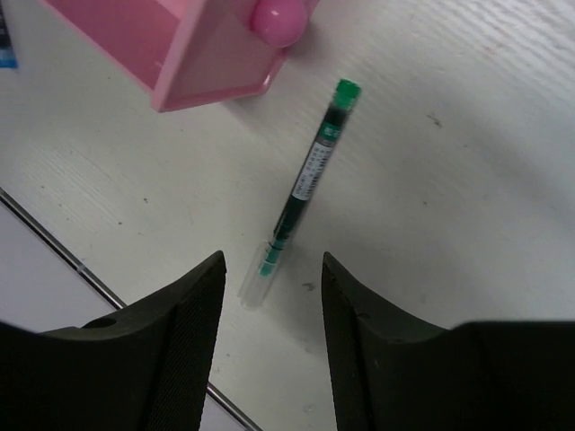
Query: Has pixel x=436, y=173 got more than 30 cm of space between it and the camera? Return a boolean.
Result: False
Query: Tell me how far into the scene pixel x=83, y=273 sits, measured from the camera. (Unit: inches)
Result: 11.3 in
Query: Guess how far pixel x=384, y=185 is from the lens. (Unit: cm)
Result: 16.4 cm
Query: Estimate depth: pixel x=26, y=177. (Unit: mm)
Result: 272 mm
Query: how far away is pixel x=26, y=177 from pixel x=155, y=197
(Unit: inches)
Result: 5.1 in
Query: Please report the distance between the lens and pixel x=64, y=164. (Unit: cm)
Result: 24.9 cm
